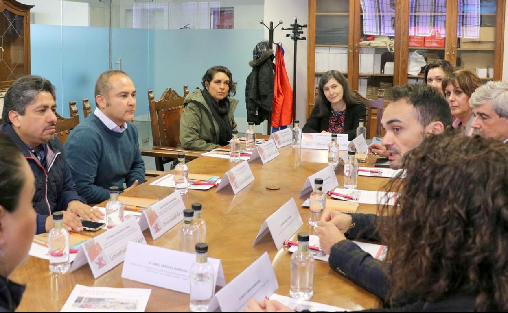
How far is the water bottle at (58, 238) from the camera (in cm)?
165.2
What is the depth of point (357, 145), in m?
3.848
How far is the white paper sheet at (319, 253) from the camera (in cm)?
185.8
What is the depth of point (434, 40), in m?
6.371
